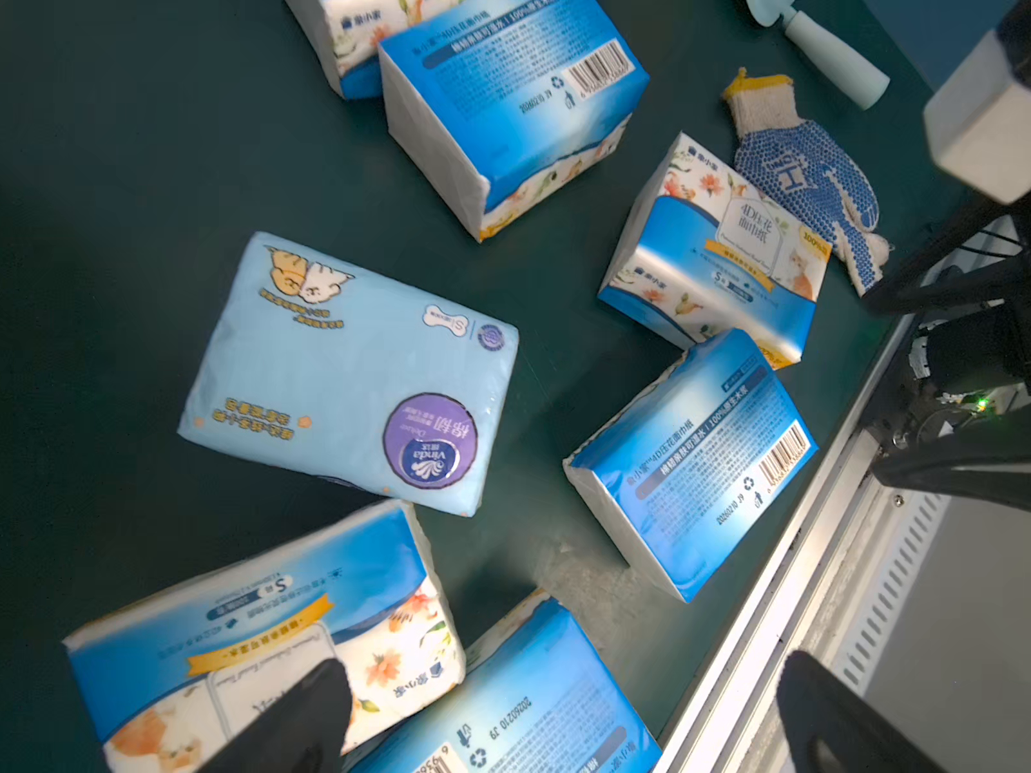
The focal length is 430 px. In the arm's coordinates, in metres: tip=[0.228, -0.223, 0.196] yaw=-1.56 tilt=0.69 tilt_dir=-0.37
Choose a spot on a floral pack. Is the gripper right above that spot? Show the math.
Floral pack: at (185, 664)
Spot straight below the gripper: (477, 542)
Offset right in the image ≈ -0.118 m
Offset up in the image ≈ -0.031 m
Image right, in the arm's axes = (cos(yaw), sin(yaw)) = (cos(-1.56), sin(-1.56)) = (0.011, -1.000)
Image up, in the arm's axes = (-sin(yaw), cos(yaw)) = (1.000, 0.011)
Move = offset right × image right + offset up × image up = -0.118 × (0.011, -1.000) + (-0.031) × (1.000, 0.011) = (-0.032, 0.118) m
Target = tip + move = (0.228, -0.223) + (-0.032, 0.118) = (0.196, -0.105) m
Distance to move = √((-0.032)² + 0.118²) = 0.122 m
Lined up (within 0.02 m)? 0.122 ≥ 0.02, so no
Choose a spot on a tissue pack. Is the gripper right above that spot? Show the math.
Tissue pack: at (515, 82)
Spot straight below the gripper: (477, 542)
Offset right in the image ≈ 0.006 m
Offset up in the image ≈ 0.240 m
Image right, in the arm's axes = (cos(yaw), sin(yaw)) = (cos(-1.56), sin(-1.56)) = (0.011, -1.000)
Image up, in the arm's axes = (-sin(yaw), cos(yaw)) = (1.000, 0.011)
Move = offset right × image right + offset up × image up = 0.006 × (0.011, -1.000) + 0.240 × (1.000, 0.011) = (0.240, -0.003) m
Target = tip + move = (0.228, -0.223) + (0.240, -0.003) = (0.468, -0.226) m
Distance to move = √(0.240² + (-0.003)²) = 0.240 m
Lined up (within 0.02 m)? 0.240 ≥ 0.02, so no
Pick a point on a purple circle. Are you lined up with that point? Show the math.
Purple circle: at (430, 441)
Spot straight below the gripper: (477, 542)
Offset right in the image ≈ -0.031 m
Offset up in the image ≈ 0.053 m
Image right, in the arm's axes = (cos(yaw), sin(yaw)) = (cos(-1.56), sin(-1.56)) = (0.011, -1.000)
Image up, in the arm's axes = (-sin(yaw), cos(yaw)) = (1.000, 0.011)
Move = offset right × image right + offset up × image up = -0.031 × (0.011, -1.000) + 0.053 × (1.000, 0.011) = (0.053, 0.032) m
Target = tip + move = (0.228, -0.223) + (0.053, 0.032) = (0.281, -0.191) m
Distance to move = √(0.053² + 0.032²) = 0.062 m
Lined up (within 0.02 m)? 0.062 ≥ 0.02, so no
